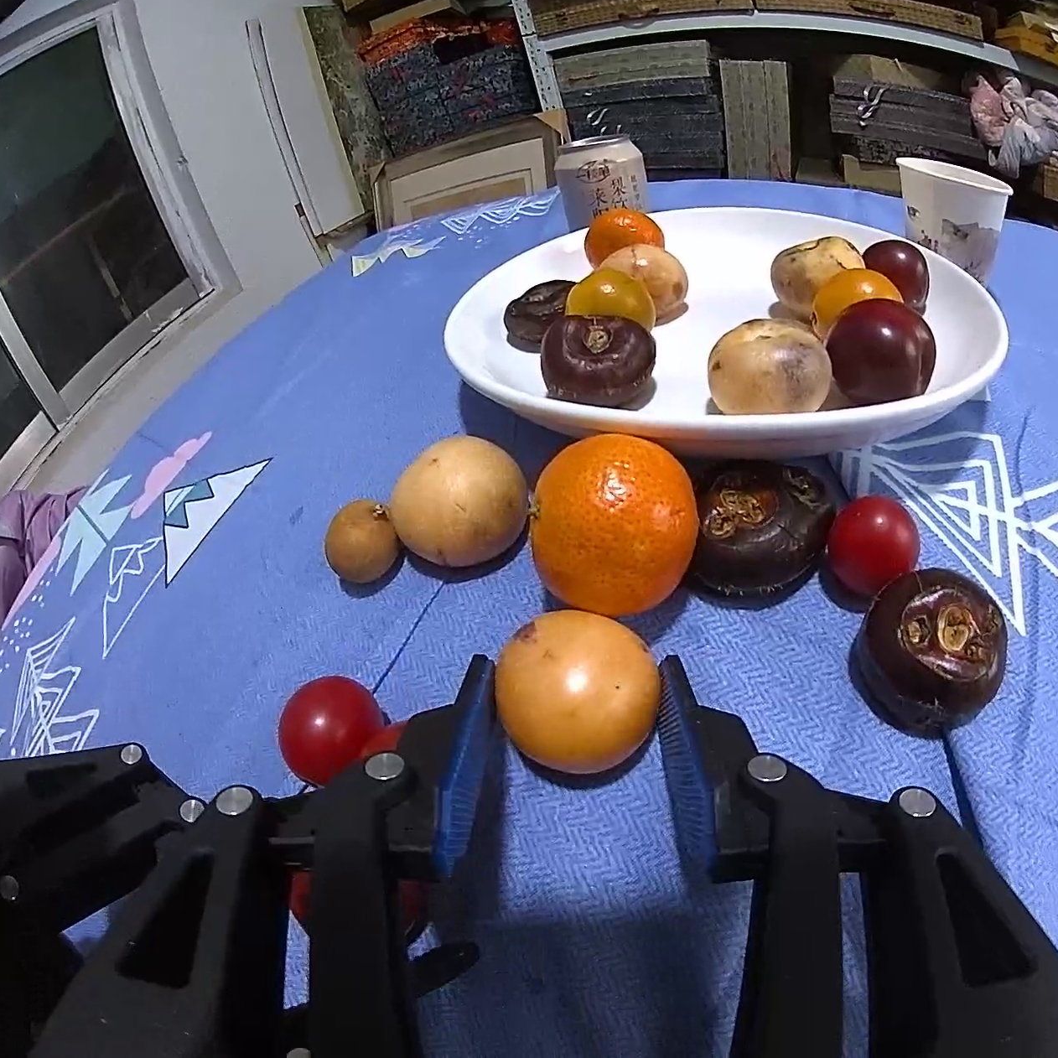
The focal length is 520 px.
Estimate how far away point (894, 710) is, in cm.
10.3
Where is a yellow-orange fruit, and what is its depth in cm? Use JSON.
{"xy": [576, 690], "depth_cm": 10.3}
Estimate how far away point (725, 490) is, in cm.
14.1
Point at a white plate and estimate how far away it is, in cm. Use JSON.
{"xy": [687, 424], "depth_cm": 12.7}
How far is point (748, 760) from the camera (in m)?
0.080
